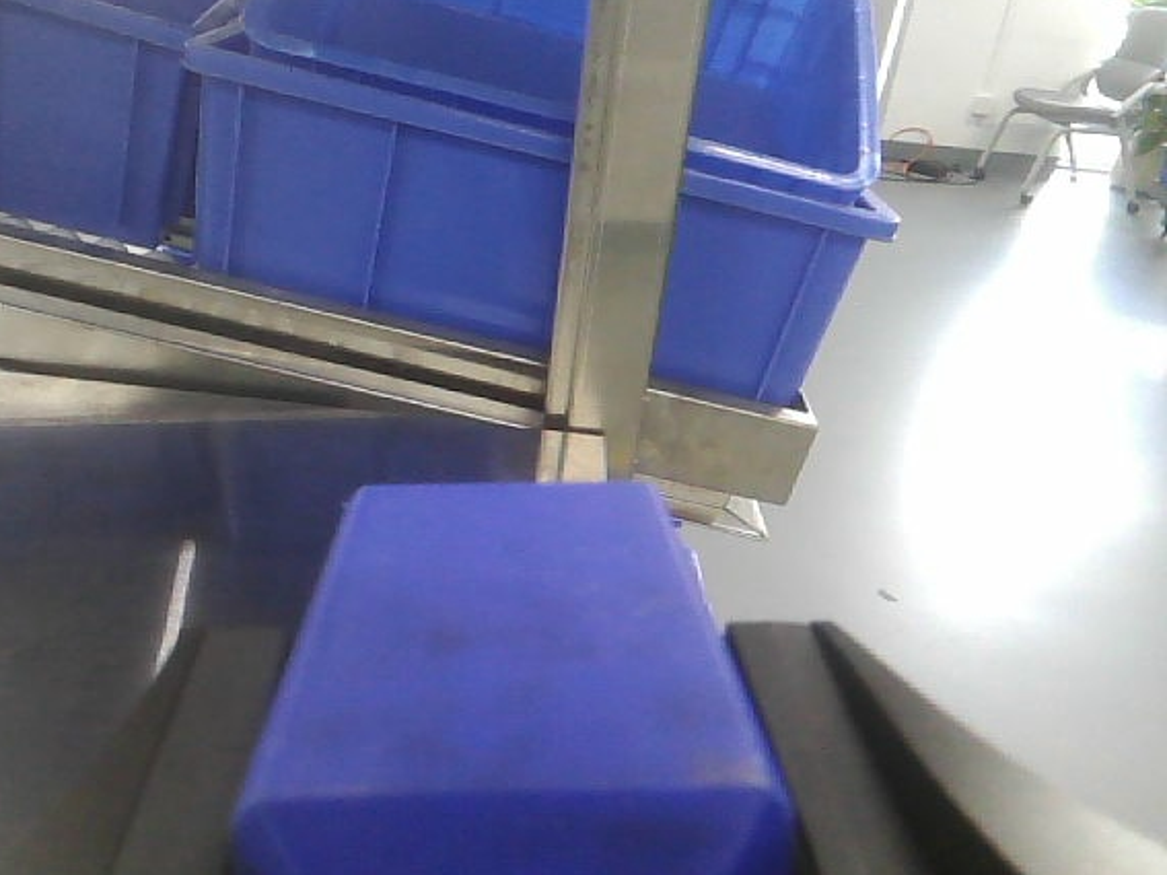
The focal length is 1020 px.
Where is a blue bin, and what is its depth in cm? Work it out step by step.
Pixel: (515, 748)
Edges: (270, 714), (756, 714)
Span in pixels = 756 - 270 = 486 px
Actual span ~ 4.1 cm
Depth = focal length * actual span / span in pixels = 1020 * 4.1 / 486 = 8.6 cm
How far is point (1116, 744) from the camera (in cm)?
150.4
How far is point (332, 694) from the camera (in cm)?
8.8
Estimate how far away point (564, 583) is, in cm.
10.3
